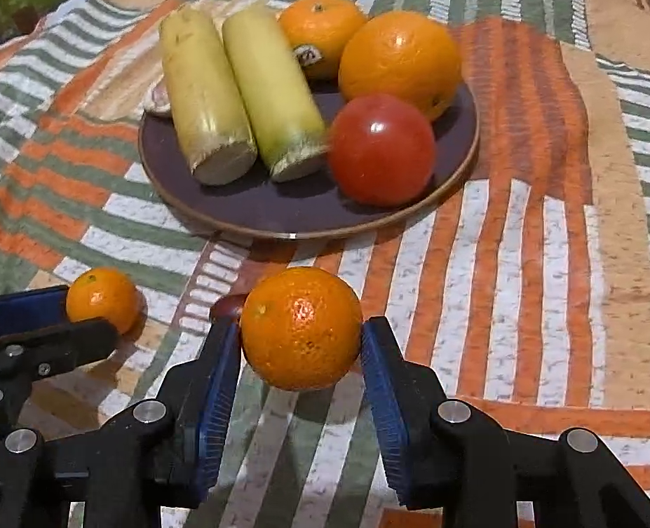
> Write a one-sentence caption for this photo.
A black robotic gripper closes around an orange in front of a plate of produce.
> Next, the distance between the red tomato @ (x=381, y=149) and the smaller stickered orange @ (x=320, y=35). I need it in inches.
4.2
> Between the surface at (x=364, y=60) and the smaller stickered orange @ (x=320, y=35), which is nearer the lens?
surface at (x=364, y=60)
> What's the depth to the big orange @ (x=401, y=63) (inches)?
7.3
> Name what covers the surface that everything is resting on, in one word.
Tablecloth
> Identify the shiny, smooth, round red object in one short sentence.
It is a tomato.
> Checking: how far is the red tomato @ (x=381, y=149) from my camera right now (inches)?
6.7
